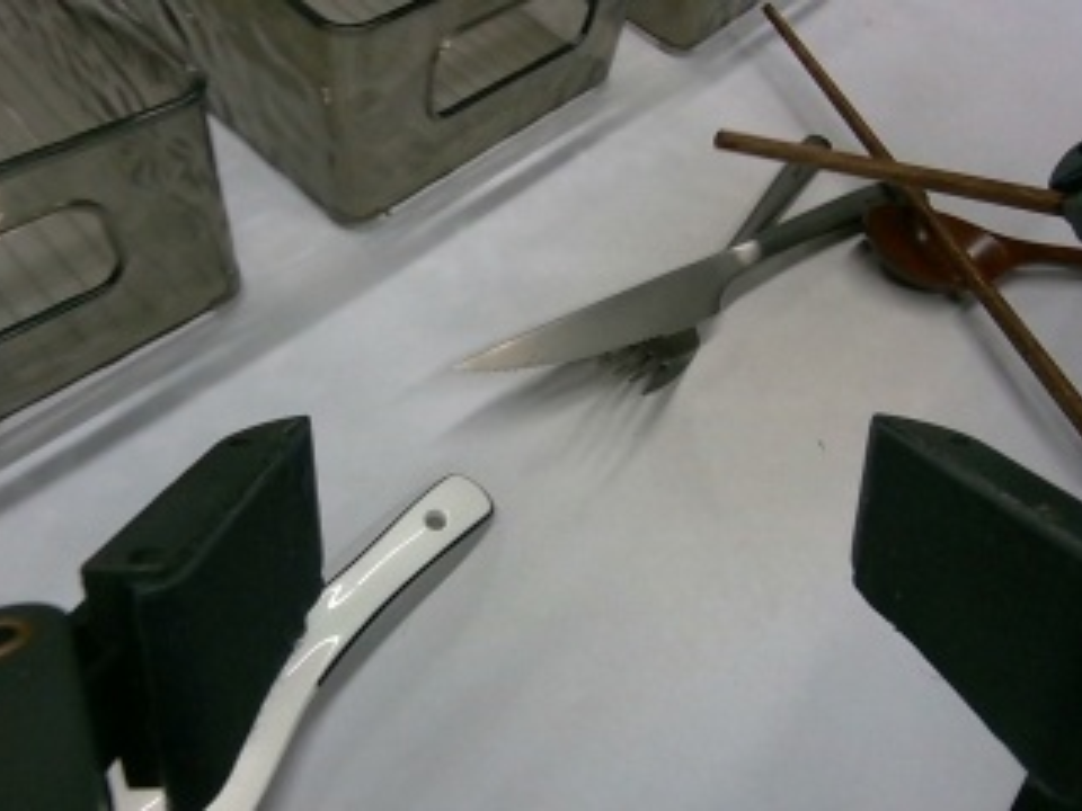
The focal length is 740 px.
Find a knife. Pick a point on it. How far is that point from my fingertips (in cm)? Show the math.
Where the fingertips would meet: at (592, 455), depth ~ 11.4 cm
Knife: at (667, 302), depth ~ 24.6 cm
Forward = object depth - fingertip depth = 24.6 - 11.4 = 13.2 cm
Right of the fingertips ~ 3.6 cm
Down from the fingertips ~ -4.2 cm
Distance = sqrt(forward**2 + right**2 + down**2) = sqrt(13.2**2 + 3.6**2 + (-4.2)**2) = 14.3 cm
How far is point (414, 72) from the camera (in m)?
0.22
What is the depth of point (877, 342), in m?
0.27
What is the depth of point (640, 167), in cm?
29.9
